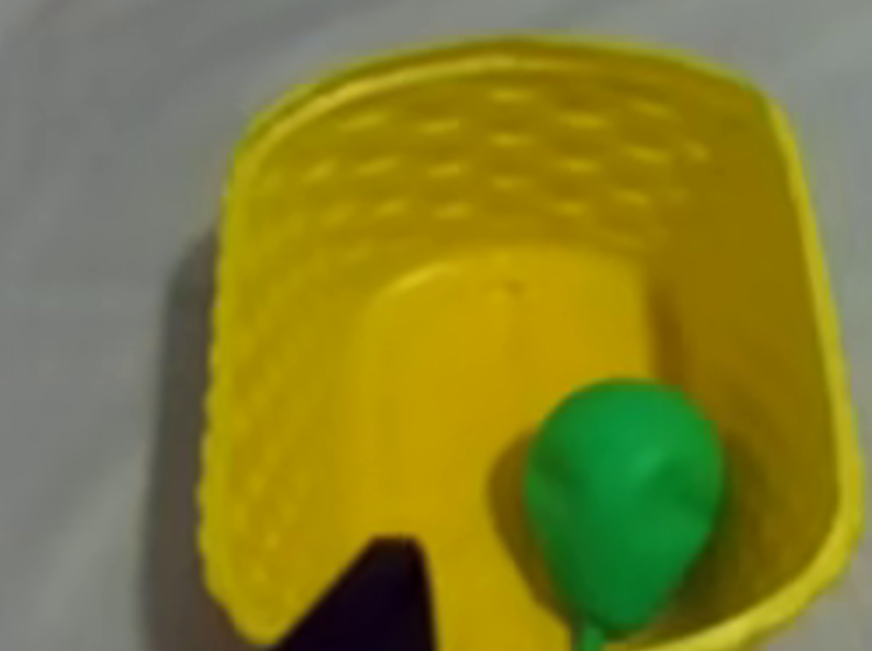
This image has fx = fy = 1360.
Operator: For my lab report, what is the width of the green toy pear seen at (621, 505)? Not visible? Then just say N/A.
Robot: 2.8 inches
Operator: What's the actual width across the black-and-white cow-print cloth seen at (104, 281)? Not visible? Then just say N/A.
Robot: N/A
